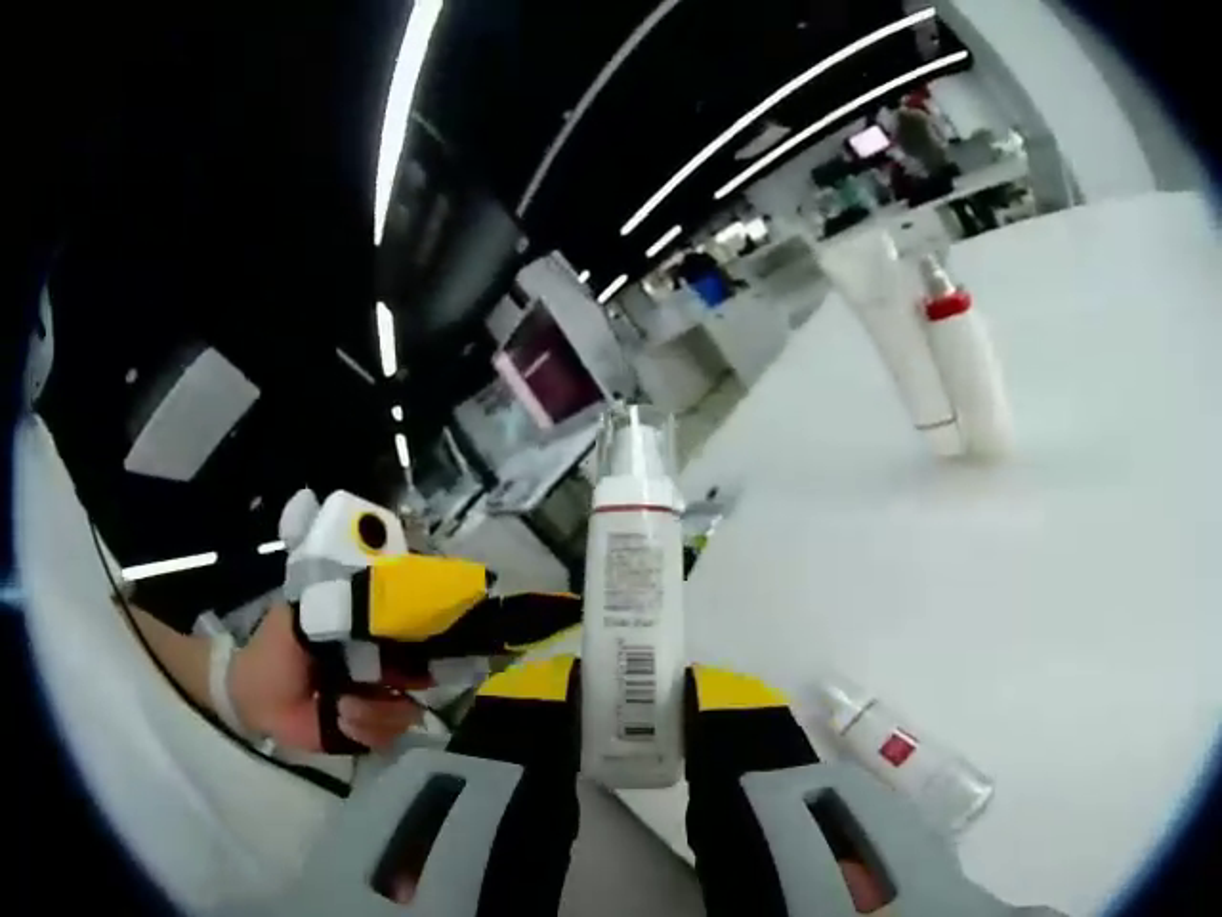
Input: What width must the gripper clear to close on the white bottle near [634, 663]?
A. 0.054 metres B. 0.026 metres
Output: B.
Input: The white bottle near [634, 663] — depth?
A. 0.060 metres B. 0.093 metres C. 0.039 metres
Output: B.
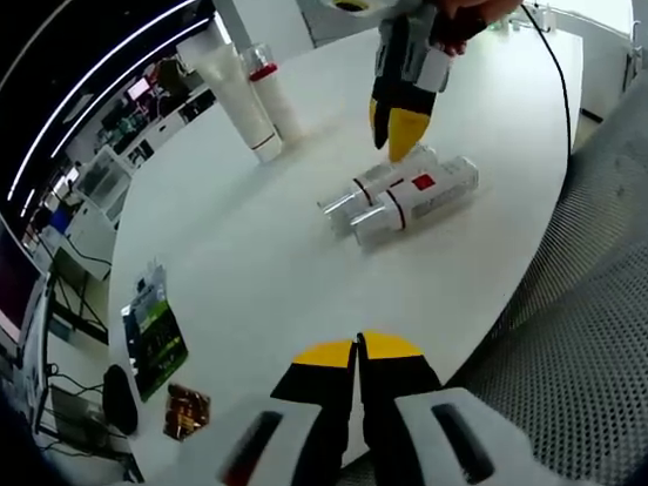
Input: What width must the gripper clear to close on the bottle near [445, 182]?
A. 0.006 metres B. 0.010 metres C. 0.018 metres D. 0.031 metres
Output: D.
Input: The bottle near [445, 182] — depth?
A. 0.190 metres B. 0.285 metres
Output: A.
